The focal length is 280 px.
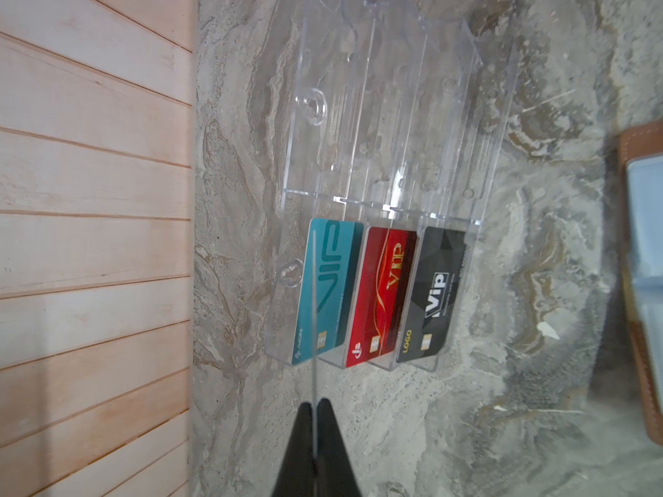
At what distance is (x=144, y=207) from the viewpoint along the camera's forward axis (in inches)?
13.51

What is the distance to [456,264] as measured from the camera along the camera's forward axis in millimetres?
199

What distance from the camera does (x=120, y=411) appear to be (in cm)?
33.8

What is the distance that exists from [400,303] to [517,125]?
0.134 metres

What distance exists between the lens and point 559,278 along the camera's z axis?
18.6 cm

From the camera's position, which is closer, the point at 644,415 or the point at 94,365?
the point at 644,415

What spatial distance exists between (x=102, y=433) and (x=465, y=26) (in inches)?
21.03

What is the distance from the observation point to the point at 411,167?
0.737 ft

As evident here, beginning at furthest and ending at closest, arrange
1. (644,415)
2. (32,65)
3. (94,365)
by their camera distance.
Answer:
1. (94,365)
2. (32,65)
3. (644,415)

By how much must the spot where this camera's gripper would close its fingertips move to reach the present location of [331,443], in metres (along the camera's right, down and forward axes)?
(0.007, -0.007, -0.022)

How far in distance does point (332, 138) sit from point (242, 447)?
0.354 metres

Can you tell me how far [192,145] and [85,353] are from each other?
0.277 metres

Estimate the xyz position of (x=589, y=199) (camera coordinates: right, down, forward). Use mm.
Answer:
(154, -27, 178)

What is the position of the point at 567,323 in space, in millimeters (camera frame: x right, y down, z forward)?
(149, 45, 185)

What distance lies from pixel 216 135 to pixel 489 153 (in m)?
0.285

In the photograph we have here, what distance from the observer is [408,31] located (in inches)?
8.73

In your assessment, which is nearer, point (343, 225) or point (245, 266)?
point (343, 225)

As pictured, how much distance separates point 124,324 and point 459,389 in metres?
0.379

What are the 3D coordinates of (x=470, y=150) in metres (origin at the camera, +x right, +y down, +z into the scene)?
(0.097, -0.065, 0.205)

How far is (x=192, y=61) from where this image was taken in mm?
377

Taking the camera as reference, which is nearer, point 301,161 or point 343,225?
point 343,225

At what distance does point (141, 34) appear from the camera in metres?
0.323

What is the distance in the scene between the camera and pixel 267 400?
31.2cm

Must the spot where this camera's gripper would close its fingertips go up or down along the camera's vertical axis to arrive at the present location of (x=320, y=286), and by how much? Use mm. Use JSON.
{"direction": "up", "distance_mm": 31}

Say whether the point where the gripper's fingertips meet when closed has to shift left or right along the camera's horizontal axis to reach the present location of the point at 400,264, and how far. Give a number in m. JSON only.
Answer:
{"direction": "right", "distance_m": 0.053}

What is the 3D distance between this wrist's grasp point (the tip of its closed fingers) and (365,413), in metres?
0.188

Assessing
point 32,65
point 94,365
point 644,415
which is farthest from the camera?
point 94,365
